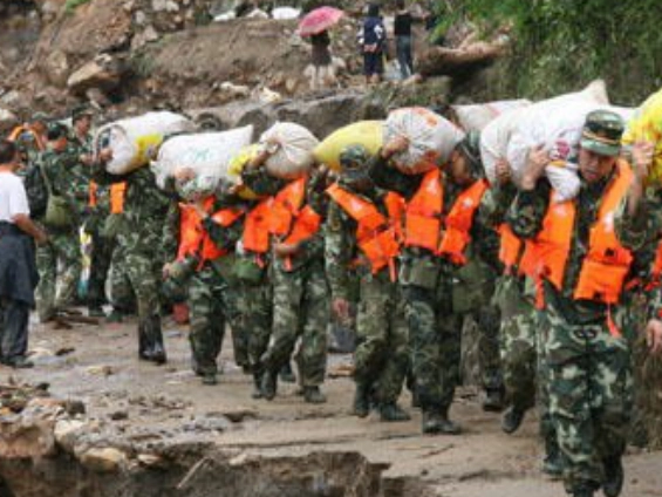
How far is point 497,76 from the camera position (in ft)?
57.9

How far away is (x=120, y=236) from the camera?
16.7 metres

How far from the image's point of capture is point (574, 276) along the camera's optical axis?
9.44 meters

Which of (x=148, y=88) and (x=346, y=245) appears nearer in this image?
(x=346, y=245)

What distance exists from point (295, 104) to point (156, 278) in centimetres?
558

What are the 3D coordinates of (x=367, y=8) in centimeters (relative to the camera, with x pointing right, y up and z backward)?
(52, 342, -2779)

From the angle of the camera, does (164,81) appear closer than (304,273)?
No

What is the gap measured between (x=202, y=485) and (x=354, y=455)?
3.52 ft

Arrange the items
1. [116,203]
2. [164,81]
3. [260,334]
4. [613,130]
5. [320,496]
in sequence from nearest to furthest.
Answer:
[613,130] → [320,496] → [260,334] → [116,203] → [164,81]

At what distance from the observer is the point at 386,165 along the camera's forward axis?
39.3 ft

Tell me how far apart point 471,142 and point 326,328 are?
7.49ft

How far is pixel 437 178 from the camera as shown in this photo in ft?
38.8

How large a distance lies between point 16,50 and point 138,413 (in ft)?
71.7

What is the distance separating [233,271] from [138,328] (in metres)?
2.54

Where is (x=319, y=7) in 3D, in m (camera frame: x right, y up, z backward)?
(-0.18, 3.79, -30.69)

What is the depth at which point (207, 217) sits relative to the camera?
14189 mm

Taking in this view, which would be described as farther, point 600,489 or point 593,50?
point 593,50

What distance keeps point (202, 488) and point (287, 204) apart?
92.5 inches

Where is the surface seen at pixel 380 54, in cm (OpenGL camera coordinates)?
(66, 259, -2597)

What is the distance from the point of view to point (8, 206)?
15151mm

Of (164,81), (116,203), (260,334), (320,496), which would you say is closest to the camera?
(320,496)

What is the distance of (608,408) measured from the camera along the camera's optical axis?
366 inches

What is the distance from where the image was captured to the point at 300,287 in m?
13.3
